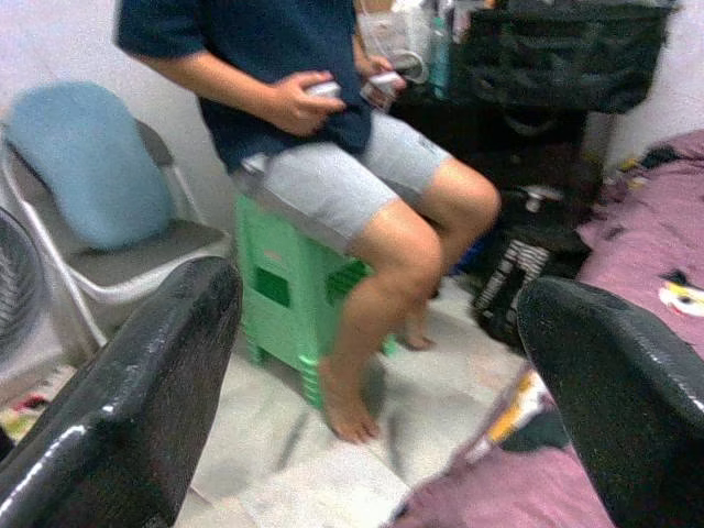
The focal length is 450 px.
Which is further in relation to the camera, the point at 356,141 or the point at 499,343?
the point at 499,343

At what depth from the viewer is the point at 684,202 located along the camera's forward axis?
1114 mm

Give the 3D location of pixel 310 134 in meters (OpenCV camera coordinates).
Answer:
(-0.088, -0.255, 0.889)

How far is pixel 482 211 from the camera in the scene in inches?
38.36

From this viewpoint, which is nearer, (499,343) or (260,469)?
(260,469)

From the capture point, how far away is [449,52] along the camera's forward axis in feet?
4.555

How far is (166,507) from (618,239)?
1.146m

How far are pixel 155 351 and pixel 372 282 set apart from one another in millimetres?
811

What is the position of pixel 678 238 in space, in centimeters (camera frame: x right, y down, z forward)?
(71.0, -5.6, 98.0)

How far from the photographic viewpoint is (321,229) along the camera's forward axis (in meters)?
0.879

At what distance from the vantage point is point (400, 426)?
43.09 inches

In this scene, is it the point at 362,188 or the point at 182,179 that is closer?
the point at 362,188

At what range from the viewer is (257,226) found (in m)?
1.083

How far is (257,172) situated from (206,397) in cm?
84.4

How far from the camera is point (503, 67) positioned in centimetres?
117.4

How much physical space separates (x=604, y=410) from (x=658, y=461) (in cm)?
1.2

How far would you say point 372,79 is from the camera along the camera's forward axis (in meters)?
1.011

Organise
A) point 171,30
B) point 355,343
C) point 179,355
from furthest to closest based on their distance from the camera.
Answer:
point 355,343, point 171,30, point 179,355

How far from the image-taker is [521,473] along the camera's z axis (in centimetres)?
52.3

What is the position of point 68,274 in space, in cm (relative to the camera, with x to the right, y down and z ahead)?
(-70.2, 2.6, 109.6)

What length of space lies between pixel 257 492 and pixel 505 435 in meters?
0.585

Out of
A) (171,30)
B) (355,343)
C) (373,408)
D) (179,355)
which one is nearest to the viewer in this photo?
(179,355)

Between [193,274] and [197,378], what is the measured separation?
2.0 cm
